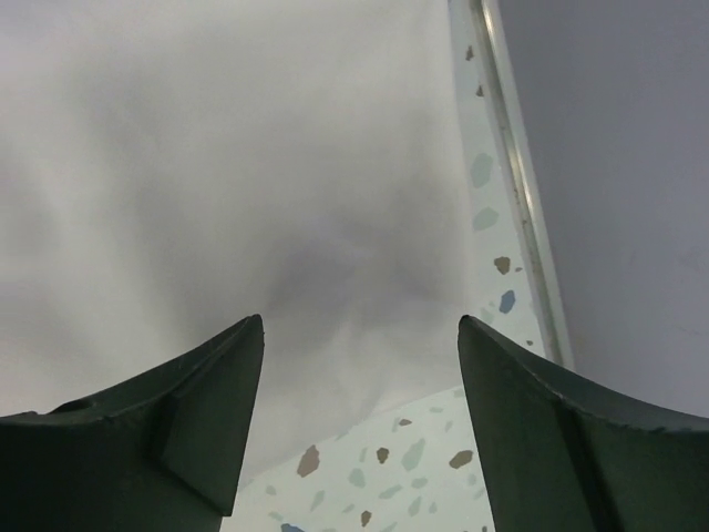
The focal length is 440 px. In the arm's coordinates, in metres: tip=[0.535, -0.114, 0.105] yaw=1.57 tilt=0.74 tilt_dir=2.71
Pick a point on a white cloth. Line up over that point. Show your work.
White cloth: pixel (217, 161)
Where the gripper would land: (319, 288)
Error right in the picture ≈ -0.041 m
Error up in the picture ≈ 0.056 m
Picture right, in the arm's axes = (cos(yaw), sin(yaw)) = (cos(1.57), sin(1.57)) = (0.001, 1.000)
Picture up, in the arm's axes = (-sin(yaw), cos(yaw)) = (-1.000, 0.001)
Move = error right × picture right + error up × picture up = -0.041 × (0.001, 1.000) + 0.056 × (-1.000, 0.001) = (-0.056, -0.041) m
New position = tip + move = (0.535, -0.114) + (-0.056, -0.041) = (0.479, -0.155) m
Distance to move = √((-0.056)² + (-0.041)²) = 0.069 m
Already lined up (within 0.02 m)? 0.069 ≥ 0.02, so no
